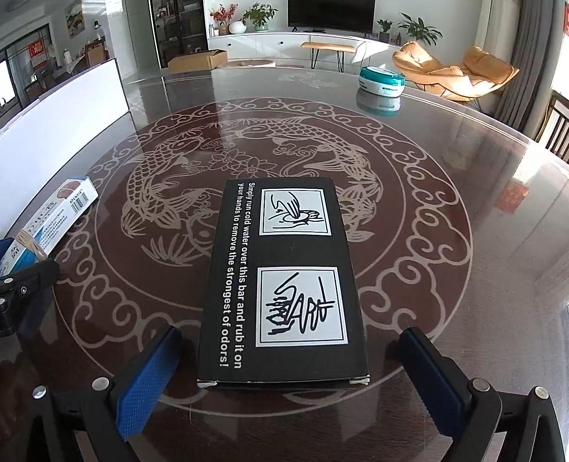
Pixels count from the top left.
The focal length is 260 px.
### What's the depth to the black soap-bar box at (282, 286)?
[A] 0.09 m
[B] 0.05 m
A

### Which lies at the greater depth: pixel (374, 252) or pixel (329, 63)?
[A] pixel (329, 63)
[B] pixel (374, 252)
A

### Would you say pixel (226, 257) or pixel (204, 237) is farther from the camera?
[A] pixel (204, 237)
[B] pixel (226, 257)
A

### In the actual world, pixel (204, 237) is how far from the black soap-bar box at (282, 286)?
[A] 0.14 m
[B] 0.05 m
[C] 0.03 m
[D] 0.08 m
D

